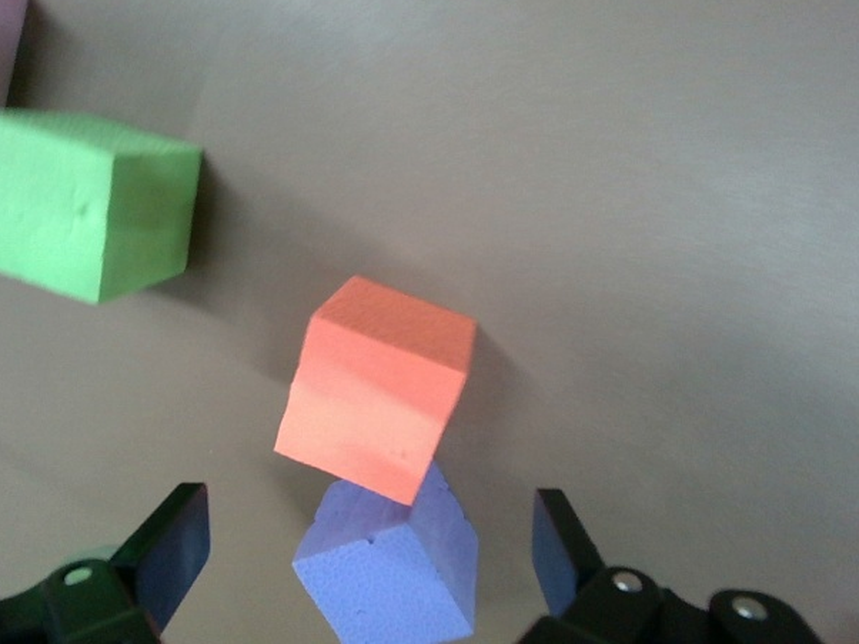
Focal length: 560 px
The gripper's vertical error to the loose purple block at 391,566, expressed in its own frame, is two inches down.
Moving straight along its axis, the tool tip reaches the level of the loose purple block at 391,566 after two inches.
